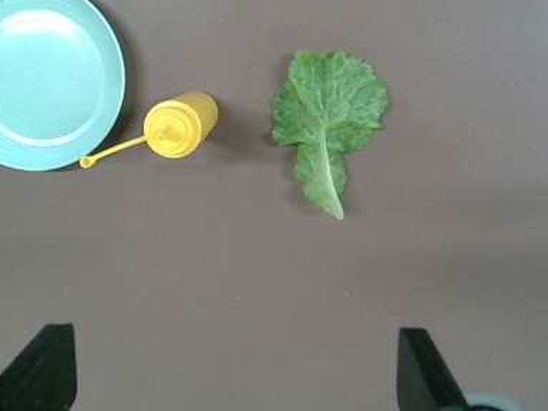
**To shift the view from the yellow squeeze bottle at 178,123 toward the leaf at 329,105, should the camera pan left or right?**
right

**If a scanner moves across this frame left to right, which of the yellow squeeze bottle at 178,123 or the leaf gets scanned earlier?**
the yellow squeeze bottle

